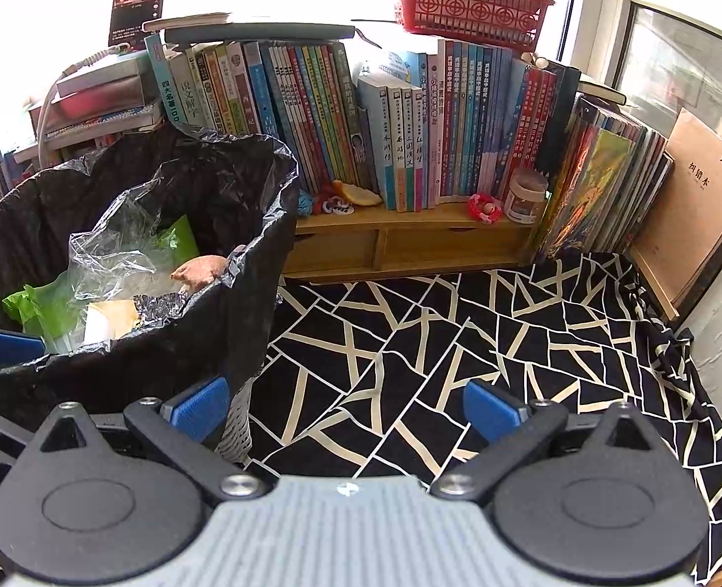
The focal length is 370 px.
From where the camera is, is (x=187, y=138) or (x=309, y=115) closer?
(x=187, y=138)

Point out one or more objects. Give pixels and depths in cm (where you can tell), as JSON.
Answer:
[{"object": "black-and-white cloth", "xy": [503, 329], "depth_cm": 45.9}, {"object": "small jar", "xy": [529, 196], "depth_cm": 45.9}, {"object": "wooden shelf", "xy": [404, 240], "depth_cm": 49.1}, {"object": "brown notebook", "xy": [696, 200]}, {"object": "red basket", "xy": [472, 6], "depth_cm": 33.1}, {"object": "bin", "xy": [194, 329], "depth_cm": 13.4}]

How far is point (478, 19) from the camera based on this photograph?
34.5 centimetres

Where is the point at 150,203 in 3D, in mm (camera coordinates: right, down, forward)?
(-176, -75, 270)

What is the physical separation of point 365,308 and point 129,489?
419 mm

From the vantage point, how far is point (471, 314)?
470 millimetres

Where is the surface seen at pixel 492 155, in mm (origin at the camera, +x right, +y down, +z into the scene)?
(185, -193, 472)

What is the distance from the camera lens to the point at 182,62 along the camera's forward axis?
0.32m

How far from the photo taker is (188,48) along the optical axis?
315mm

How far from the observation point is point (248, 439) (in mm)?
307

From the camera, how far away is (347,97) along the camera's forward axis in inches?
15.80

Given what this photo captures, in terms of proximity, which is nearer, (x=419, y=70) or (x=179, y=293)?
(x=179, y=293)

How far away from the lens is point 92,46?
0.39 meters

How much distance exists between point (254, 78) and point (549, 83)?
0.38 meters

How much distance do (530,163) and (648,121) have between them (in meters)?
0.25

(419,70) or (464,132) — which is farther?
(464,132)

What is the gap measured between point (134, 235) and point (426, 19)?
1.299ft

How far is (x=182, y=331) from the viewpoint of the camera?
0.421ft
